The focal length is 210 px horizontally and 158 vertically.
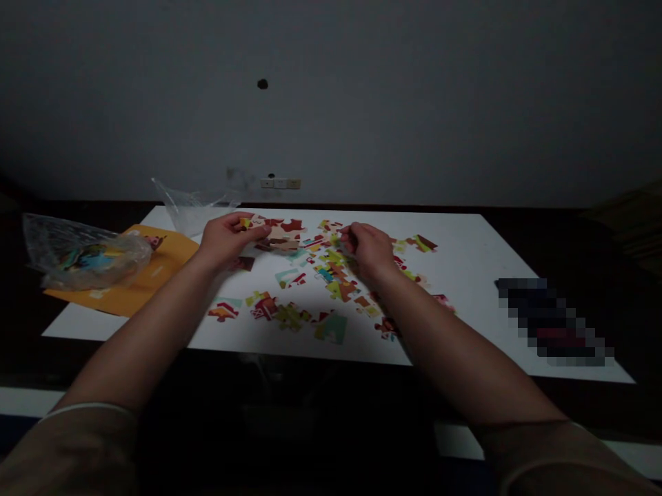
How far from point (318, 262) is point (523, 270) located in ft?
1.320

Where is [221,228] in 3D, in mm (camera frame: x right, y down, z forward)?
(-168, -41, 300)

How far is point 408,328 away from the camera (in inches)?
14.17

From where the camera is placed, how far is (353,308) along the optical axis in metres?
0.402

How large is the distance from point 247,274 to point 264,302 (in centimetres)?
8.5

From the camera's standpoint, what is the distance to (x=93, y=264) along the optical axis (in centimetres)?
26.6

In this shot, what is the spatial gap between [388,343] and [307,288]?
167 millimetres

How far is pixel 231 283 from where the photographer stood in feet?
1.276

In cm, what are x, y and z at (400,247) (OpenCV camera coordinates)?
(14.8, -0.3, 53.1)

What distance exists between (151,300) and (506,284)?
1.979 ft

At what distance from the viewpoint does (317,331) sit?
0.359 meters

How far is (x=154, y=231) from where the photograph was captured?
0.378m

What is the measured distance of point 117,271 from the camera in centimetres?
27.9

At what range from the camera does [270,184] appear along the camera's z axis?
1.283m

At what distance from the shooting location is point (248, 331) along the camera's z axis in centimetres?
33.6

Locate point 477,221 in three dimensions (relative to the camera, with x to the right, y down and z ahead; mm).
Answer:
(348, -89, 635)

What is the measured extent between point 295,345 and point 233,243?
234mm

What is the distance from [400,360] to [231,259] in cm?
32.3
